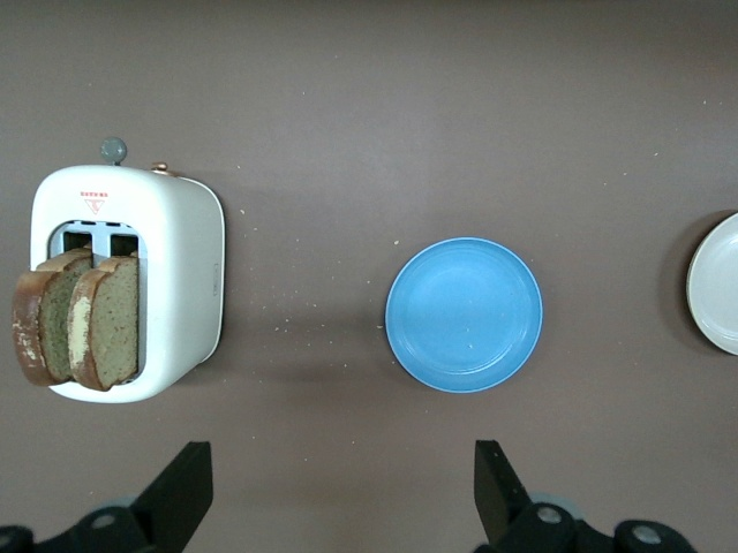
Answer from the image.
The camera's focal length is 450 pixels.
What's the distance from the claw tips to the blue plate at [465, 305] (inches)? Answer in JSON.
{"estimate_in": 17.0}
